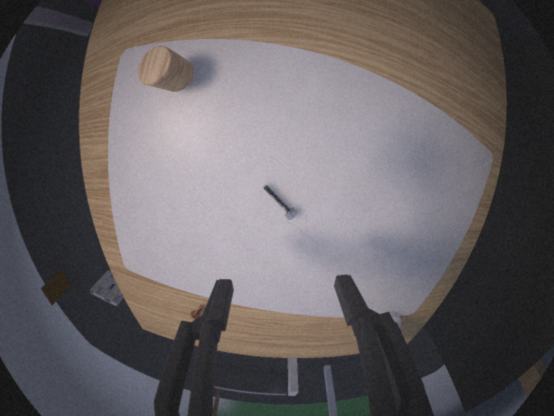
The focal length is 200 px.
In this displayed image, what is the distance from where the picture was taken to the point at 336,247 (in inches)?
9.33

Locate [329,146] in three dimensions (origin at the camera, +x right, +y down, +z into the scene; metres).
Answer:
(0.054, -0.063, 0.191)

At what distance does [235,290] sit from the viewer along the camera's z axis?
0.27 meters

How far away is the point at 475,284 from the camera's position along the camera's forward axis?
278 mm

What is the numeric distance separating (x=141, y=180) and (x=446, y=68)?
1.415 feet

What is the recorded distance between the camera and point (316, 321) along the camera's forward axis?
30.2 cm

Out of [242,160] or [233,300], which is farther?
[233,300]

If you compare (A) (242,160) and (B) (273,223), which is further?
(B) (273,223)

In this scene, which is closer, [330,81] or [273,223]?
[330,81]

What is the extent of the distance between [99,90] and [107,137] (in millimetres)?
76

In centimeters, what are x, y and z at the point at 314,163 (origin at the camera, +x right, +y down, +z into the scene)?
(3.9, -4.7, 19.8)

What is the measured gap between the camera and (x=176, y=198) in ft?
0.71

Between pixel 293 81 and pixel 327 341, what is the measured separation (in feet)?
1.47

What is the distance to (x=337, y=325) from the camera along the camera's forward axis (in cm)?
30.9

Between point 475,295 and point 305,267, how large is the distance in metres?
0.48

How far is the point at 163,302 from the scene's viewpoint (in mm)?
301

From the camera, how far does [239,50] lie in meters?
0.15
